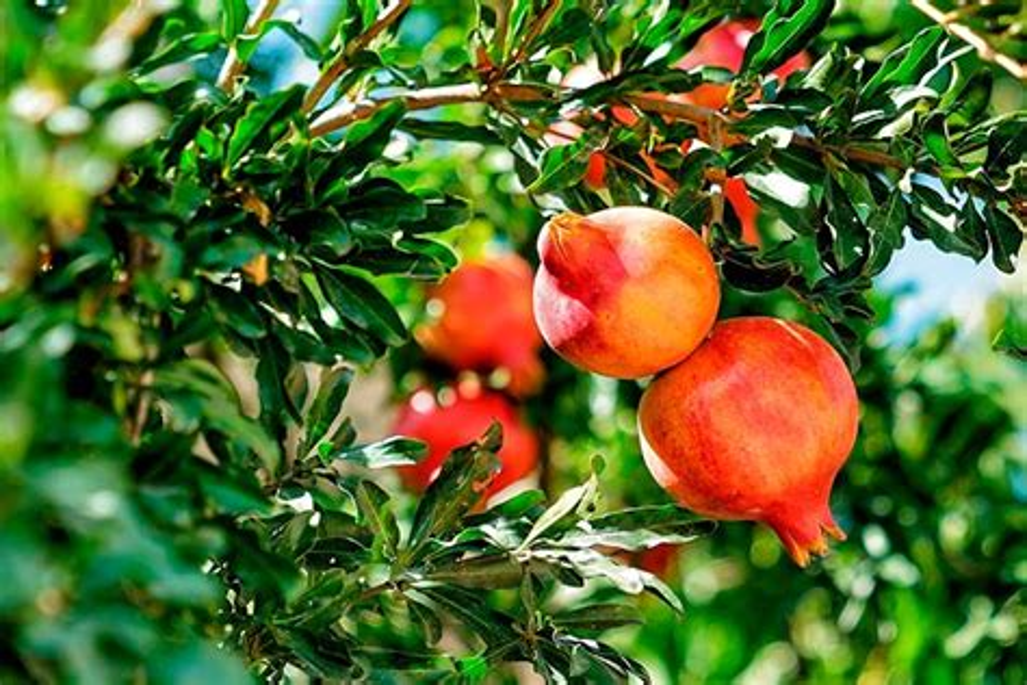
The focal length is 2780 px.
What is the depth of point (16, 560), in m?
0.71
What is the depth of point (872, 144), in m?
1.08
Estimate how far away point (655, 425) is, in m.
1.07
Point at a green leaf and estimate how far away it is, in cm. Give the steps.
Position in the image: (638, 527)
Edge pixels: (557, 540), (713, 523)
Size in pixels = √((713 - 557)² + (540 - 523)²) = 157 px
True size ≈ 5.9 cm
Distance from the camera = focal length × true size / size in pixels = 2780 × 5.9 / 157 = 104.5 cm
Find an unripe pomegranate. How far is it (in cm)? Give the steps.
Position in the image: (755, 430)
Edge pixels: (709, 339), (820, 553)
Size in pixels = √((820 - 709)² + (553 - 339)²) = 241 px
True size ≈ 9.2 cm
Distance from the camera = focal length × true size / size in pixels = 2780 × 9.2 / 241 = 106.1 cm
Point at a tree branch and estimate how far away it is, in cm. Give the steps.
Position in the image: (527, 92)
Edge pixels: (323, 113), (904, 165)
Size in pixels = √((904 - 323)² + (165 - 113)²) = 583 px
True size ≈ 22.7 cm
Distance from the camera = focal length × true size / size in pixels = 2780 × 22.7 / 583 = 108.2 cm
